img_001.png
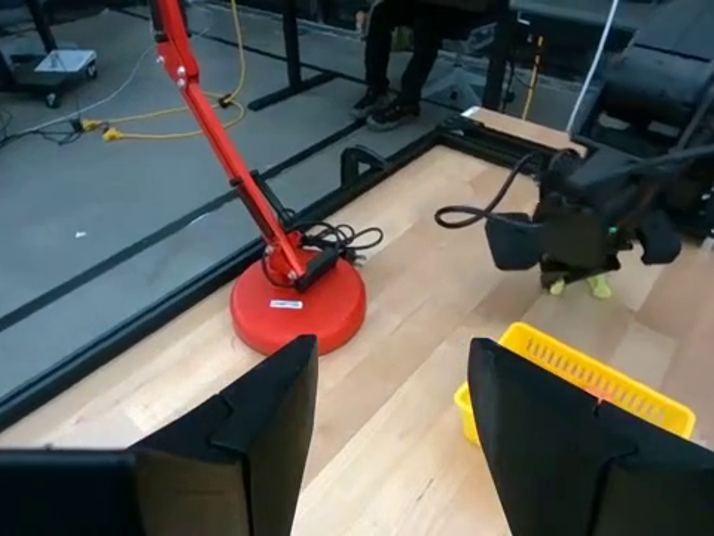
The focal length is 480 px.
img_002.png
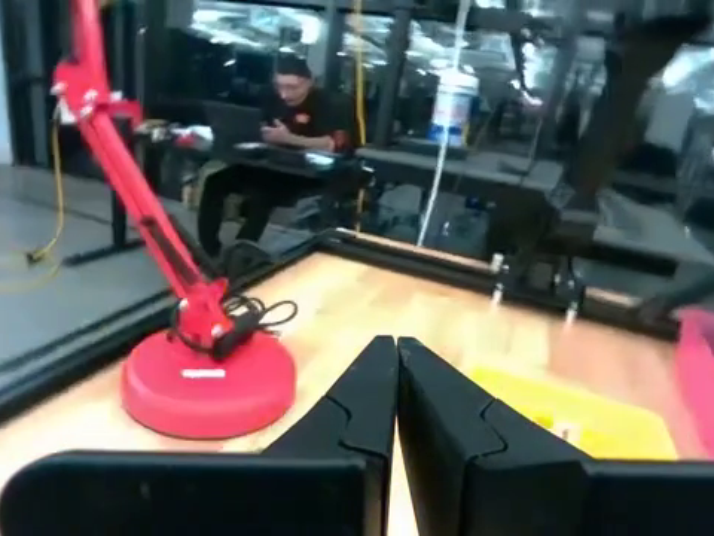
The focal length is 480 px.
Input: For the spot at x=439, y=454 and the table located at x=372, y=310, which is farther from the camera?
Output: The table located at x=372, y=310
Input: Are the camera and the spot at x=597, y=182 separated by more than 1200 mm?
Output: Nope
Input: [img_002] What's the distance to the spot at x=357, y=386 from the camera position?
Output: 77 mm
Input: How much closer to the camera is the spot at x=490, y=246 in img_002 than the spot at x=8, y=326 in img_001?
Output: 518 mm
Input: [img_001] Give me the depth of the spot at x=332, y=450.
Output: 412 mm
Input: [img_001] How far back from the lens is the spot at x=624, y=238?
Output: 468 mm
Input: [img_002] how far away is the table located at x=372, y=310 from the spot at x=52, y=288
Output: 2400 mm
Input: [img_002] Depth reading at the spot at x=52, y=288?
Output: 2437 mm
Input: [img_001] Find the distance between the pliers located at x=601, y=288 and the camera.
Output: 544 mm
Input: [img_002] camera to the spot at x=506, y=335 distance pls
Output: 629 mm
